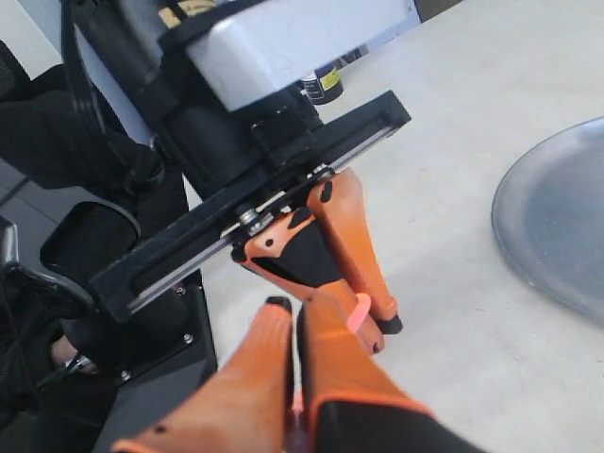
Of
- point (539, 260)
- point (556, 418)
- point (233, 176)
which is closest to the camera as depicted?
point (233, 176)

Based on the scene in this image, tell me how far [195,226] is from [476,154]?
0.429 metres

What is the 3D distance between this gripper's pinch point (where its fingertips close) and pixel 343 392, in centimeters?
4.6

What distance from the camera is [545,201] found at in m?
0.437

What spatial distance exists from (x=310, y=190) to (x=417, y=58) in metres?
0.675

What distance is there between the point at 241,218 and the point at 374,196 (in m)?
0.371

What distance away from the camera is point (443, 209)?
0.492 m

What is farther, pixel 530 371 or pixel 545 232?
pixel 545 232

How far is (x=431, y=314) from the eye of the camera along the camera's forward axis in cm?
39.8

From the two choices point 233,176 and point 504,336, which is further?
point 504,336

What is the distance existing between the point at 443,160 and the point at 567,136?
0.426ft

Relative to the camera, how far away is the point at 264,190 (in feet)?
0.669

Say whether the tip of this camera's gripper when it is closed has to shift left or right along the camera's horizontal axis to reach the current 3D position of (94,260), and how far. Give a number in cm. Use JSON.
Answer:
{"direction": "left", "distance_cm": 17.7}

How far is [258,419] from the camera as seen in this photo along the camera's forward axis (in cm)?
6.6

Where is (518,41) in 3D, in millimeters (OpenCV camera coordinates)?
(331, -249, 713)

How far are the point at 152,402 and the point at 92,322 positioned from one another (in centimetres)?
9.1

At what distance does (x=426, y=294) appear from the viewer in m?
0.416

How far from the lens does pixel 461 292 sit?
15.92 inches

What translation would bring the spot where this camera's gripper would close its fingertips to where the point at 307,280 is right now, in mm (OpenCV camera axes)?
(4, 3, 97)

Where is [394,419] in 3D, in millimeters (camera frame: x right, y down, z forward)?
(13, 30, 66)

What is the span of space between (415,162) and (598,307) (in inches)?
10.95

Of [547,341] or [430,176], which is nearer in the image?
[547,341]

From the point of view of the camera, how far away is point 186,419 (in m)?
0.066

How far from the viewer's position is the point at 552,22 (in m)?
0.717

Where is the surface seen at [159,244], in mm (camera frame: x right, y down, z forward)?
(-61, 17, 201)

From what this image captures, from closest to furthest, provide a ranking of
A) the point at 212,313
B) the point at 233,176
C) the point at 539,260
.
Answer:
the point at 233,176 → the point at 539,260 → the point at 212,313

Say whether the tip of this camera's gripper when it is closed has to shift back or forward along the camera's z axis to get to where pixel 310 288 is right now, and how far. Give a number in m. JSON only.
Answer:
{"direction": "forward", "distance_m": 0.098}
